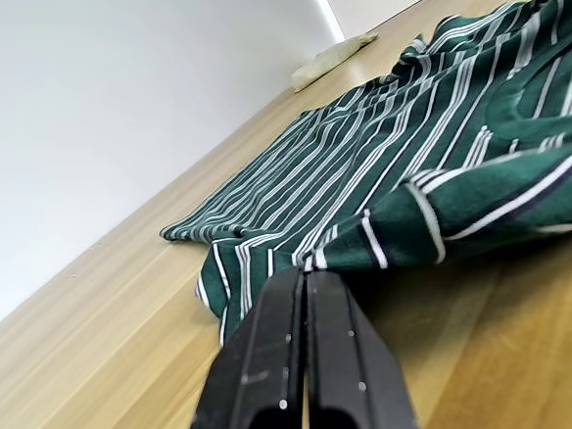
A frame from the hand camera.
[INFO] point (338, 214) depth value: 17.7 cm
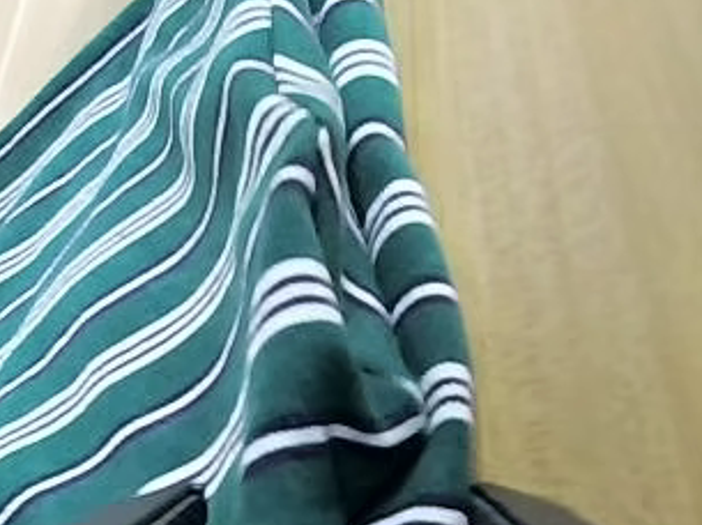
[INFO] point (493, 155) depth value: 14.1 cm
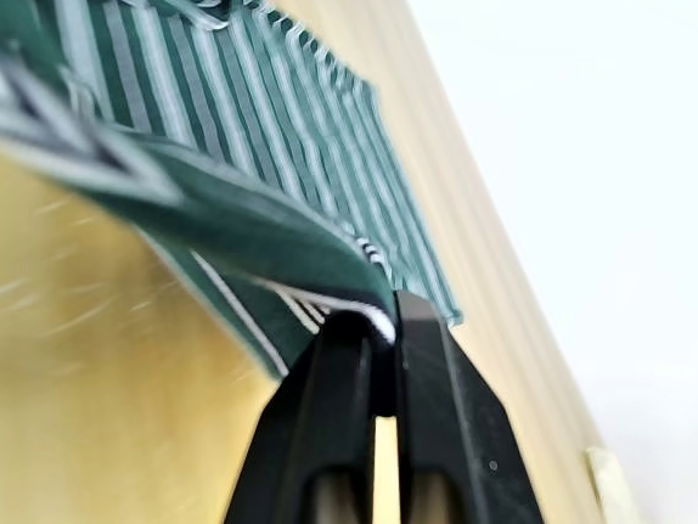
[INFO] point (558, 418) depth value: 55.1 cm
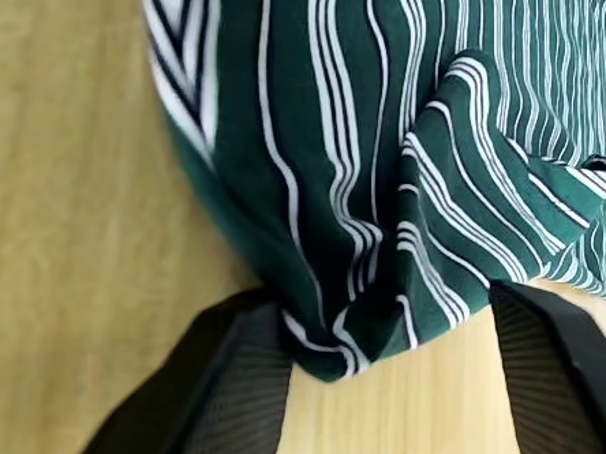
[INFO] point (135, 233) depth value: 9.5 cm
